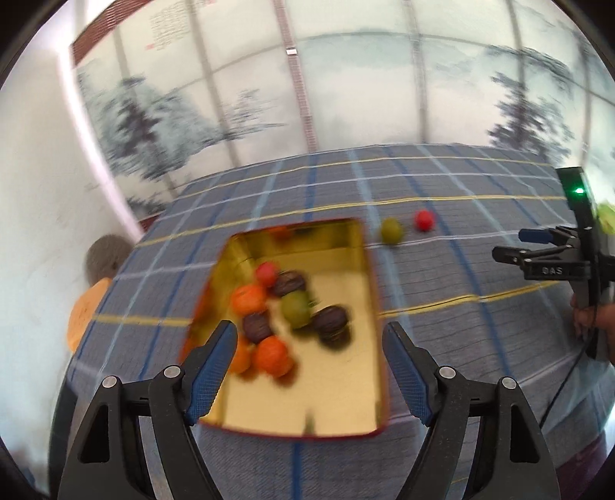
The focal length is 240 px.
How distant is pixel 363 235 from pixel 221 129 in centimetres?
115.1

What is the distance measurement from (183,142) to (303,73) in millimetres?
786

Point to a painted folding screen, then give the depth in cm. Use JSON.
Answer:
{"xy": [346, 96], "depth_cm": 76.8}

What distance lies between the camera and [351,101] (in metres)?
0.782

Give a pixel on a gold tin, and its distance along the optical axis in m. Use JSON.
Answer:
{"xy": [338, 400], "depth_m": 0.177}

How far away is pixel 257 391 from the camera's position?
0.196 m

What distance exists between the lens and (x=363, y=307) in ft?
0.800

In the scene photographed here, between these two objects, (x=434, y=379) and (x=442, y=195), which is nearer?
(x=434, y=379)

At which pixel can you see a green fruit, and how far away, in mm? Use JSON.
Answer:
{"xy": [391, 230], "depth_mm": 287}

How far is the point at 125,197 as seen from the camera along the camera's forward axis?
1.303 metres

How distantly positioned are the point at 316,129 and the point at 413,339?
36.22 inches

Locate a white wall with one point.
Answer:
[46,192]

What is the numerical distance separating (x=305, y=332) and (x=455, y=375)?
7.13 inches

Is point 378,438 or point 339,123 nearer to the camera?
point 378,438

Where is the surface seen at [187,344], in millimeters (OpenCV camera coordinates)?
(-114, 80, 192)

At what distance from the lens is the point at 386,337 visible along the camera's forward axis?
103 millimetres

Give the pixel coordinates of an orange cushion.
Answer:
(83, 314)

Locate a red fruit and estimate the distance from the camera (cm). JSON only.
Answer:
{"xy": [424, 220], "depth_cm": 29.9}

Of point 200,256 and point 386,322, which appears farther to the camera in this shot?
point 200,256

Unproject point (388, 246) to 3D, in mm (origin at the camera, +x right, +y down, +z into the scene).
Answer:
(106, -19, 304)

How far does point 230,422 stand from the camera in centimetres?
17.5

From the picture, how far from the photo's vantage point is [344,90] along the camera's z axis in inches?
29.46

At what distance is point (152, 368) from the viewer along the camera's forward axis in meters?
0.225
